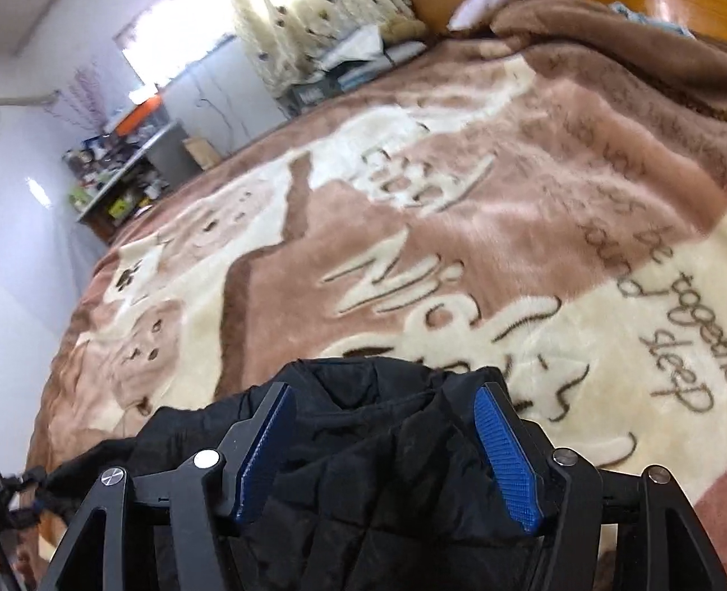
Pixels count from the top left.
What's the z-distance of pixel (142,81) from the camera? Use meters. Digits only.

1.416

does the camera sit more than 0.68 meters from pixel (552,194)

no

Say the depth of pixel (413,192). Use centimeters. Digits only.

50.2

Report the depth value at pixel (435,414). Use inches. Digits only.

9.0

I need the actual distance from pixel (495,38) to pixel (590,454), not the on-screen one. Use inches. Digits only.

35.3

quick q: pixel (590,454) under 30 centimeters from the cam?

yes

